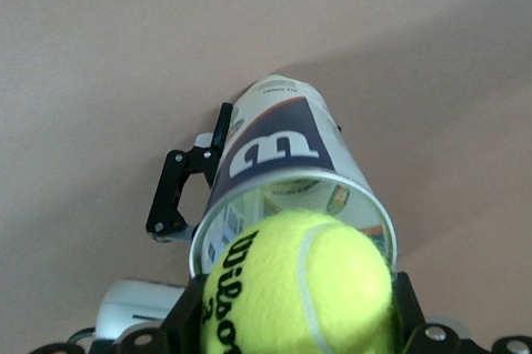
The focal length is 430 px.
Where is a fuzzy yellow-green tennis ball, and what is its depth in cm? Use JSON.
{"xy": [298, 297], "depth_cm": 11.7}
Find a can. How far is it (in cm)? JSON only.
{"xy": [285, 160], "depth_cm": 17.0}
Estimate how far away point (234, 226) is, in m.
0.169
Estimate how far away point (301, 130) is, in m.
0.204
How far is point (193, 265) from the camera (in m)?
0.169
